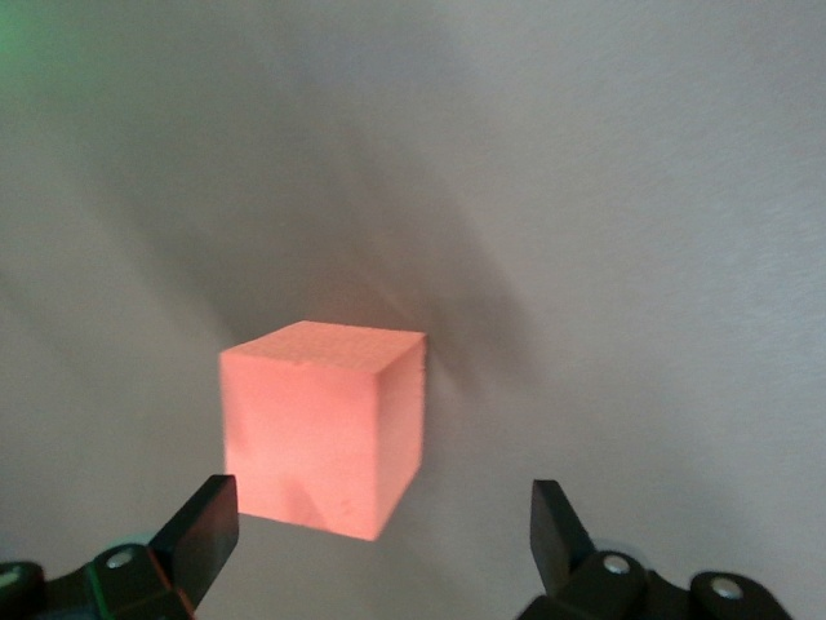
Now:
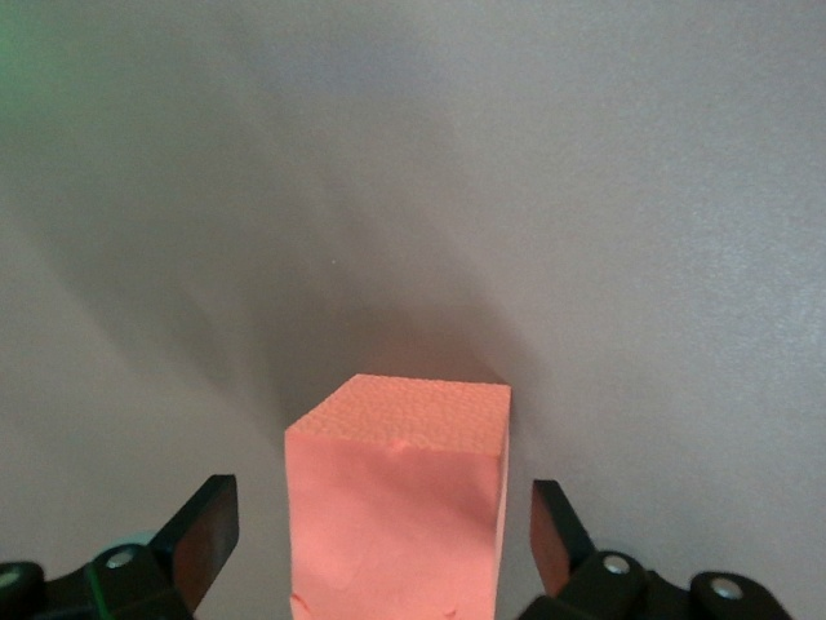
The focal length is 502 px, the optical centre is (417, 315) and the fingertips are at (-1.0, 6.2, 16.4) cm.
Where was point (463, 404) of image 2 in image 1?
[374, 343]
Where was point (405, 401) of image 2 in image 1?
[329, 339]
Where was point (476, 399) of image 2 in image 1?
[388, 340]
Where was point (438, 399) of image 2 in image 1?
[356, 339]
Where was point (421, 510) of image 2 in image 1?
[321, 415]
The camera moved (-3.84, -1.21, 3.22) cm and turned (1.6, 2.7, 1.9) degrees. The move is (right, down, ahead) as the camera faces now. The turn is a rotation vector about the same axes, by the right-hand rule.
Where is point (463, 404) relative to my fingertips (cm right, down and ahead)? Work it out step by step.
Same point in image 1: (374, 343)
Lens distortion: small
Corrected for the turn = (374, 343) rotated by (-1.6, -2.7, -1.9) degrees = (351, 359)
Disparity in x = 351 - 463 = -112 px
Pixels from centre = 351 - 417 = -66 px
Depth = (focal length * move right - pixels from centre * move ahead) / disparity = (502 * (-3.84) - (-66) * 3.22) / (-112) = (-1927.68 - (-212.52)) / (-112) = -1715.16 / (-112) = 15.3 cm
Right of the camera = (x - centre x) * depth / focal length = (463 - 417) * 15.3 / 502 = 1.4 cm
Down from the camera = (y - centre y) * depth / focal length = (404 - 315) * 15.3 / 502 = 2.7 cm
From the fingertips = (right, down, depth) - fingertips = (1.4, 2.7, 15.3) - (-1.0, 6.2, 16.4) = (2.4, -3.5, -1.1) cm
Between the fingers? no
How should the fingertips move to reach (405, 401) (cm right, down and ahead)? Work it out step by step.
Same point in image 1: (329, 339)
Lens distortion: small
Corrected for the turn = (329, 339) rotated by (-1.6, -2.7, -1.9) degrees = (305, 357)
Disparity in x = 305 - 405 = -100 px
Pixels from centre = 305 - 417 = -112 px
Depth = (focal length * move right - pixels from centre * move ahead) / disparity = (502 * (-3.84) - (-112) * 3.22) / (-100) = (-1927.68 - (-360.64)) / (-100) = -1567.04 / (-100) = 15.7 cm
Right of the camera = (x - centre x) * depth / focal length = (405 - 417) * 15.7 / 502 = -0.4 cm
Down from the camera = (y - centre y) * depth / focal length = (401 - 315) * 15.7 / 502 = 2.7 cm
From the fingertips = (right, down, depth) - fingertips = (-0.4, 2.7, 15.7) - (-1.0, 6.2, 16.4) = (0.6, -3.5, -0.7) cm
Between the fingers? no
